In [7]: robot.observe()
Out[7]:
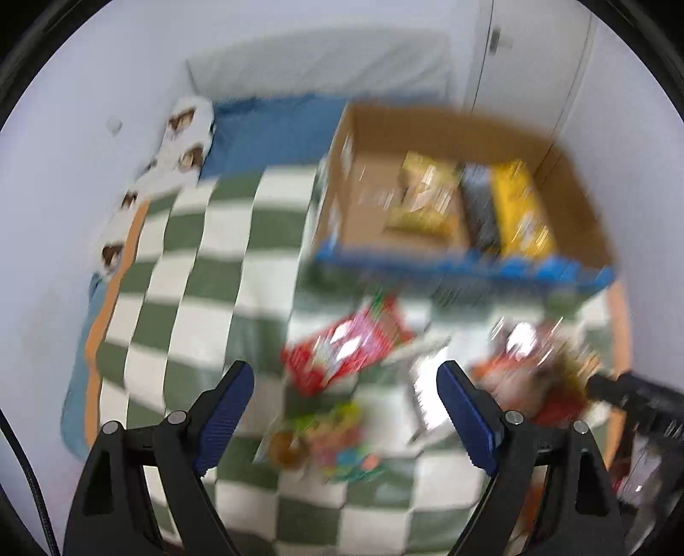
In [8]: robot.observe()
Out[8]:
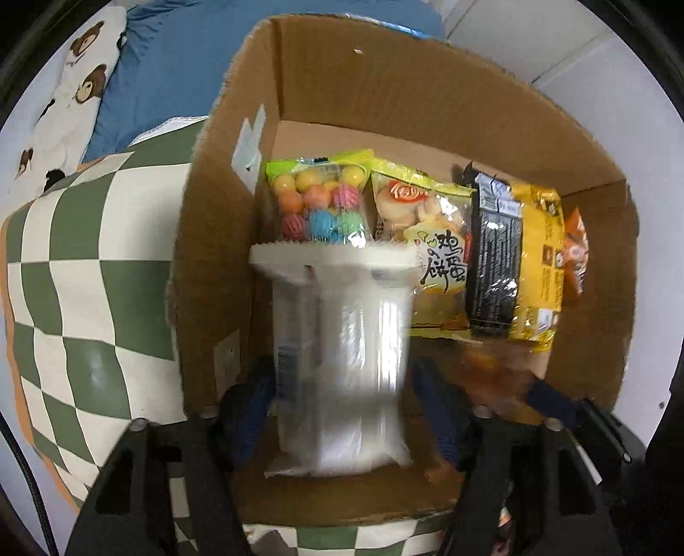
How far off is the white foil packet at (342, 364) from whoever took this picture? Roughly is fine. around 9 cm
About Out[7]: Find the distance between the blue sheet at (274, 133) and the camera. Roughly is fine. around 101 cm
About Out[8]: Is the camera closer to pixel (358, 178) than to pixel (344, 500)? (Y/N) N
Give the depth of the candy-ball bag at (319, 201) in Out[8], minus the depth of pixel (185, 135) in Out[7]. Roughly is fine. -75 cm
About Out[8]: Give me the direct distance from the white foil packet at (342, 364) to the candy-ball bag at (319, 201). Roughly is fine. around 9 cm
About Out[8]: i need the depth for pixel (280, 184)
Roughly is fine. around 15 cm
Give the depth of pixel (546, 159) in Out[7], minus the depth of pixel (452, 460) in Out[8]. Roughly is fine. 21 cm
